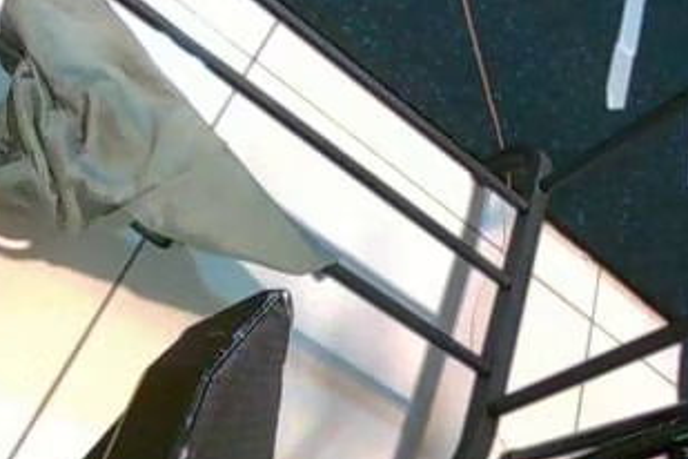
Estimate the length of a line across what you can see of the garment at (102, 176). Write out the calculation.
Physical size ≈ 13.5 cm
Edge pixels: (56, 218), (186, 104)
Size in pixels = √((186 - 56)² + (218 - 104)²) = 173 px
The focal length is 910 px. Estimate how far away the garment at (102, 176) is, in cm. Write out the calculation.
Depth = focal length · physical size / size in pixels = 910 · 13.5 / 173 = 71.0 cm
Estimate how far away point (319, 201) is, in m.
1.010
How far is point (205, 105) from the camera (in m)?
0.942
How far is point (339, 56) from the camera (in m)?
0.967
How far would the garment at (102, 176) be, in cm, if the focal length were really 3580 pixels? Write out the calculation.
Depth = focal length · physical size / size in pixels = 3580 · 13.5 / 173 = 279.4 cm
